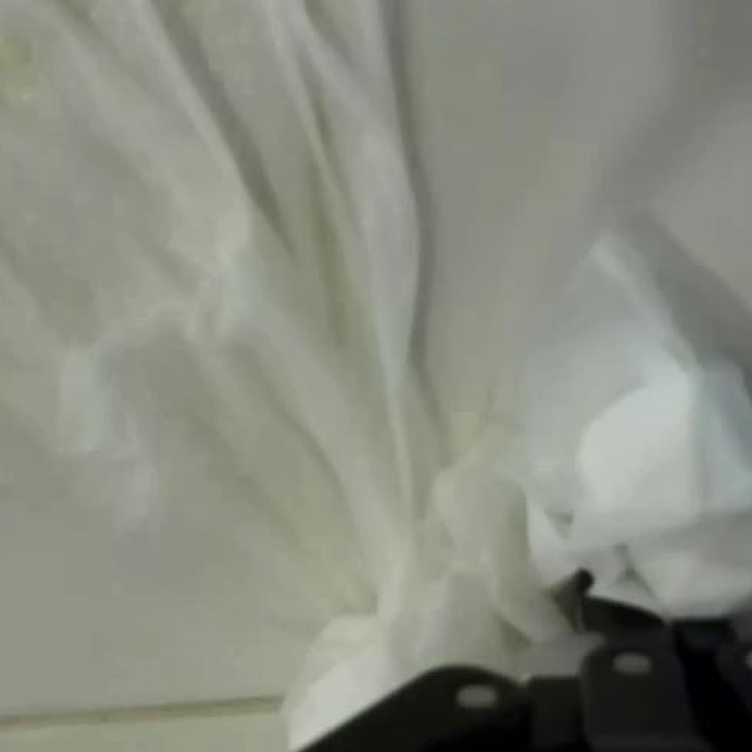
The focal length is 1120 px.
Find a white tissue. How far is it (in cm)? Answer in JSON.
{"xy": [668, 513], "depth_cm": 14.2}
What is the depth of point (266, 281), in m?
0.153
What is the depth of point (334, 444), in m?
0.166
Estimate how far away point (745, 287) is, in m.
0.155
